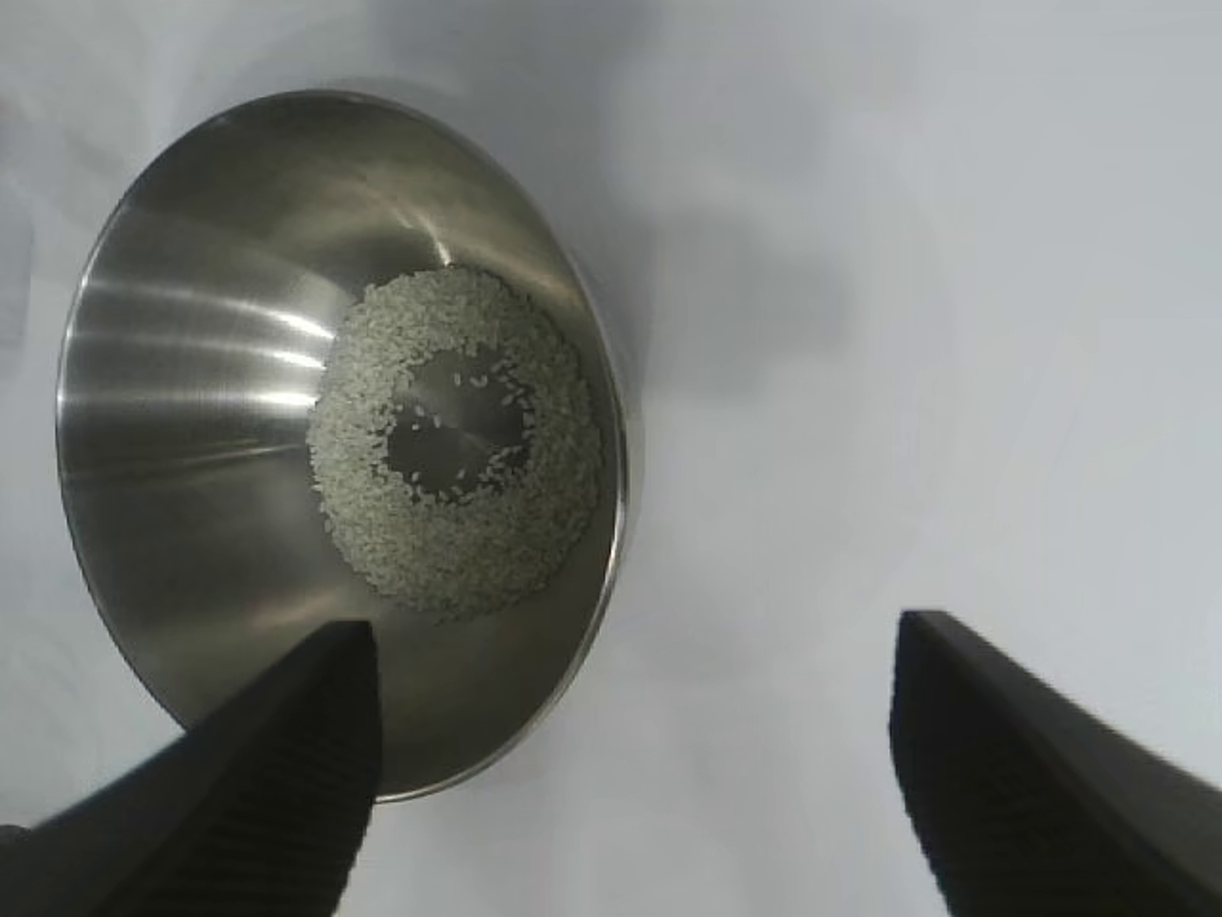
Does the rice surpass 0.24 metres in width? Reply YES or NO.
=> NO
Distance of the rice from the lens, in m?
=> 0.371 metres
